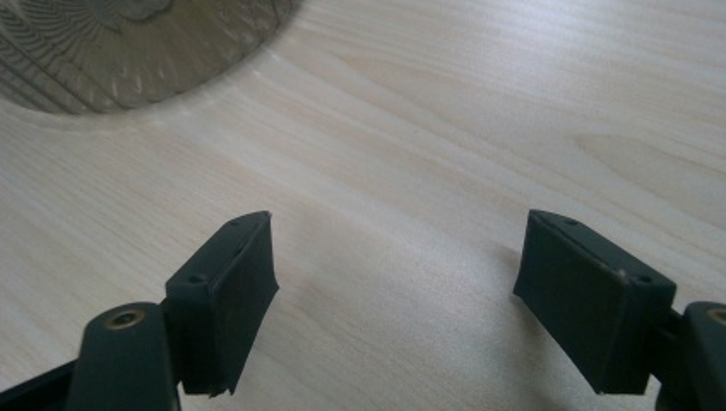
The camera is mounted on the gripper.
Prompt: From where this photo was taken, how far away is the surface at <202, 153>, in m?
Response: 0.141

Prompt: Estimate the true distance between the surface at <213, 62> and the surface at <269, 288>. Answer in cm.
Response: 10.2

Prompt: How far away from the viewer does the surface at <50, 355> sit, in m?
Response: 0.114

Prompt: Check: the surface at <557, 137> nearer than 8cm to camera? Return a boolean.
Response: False

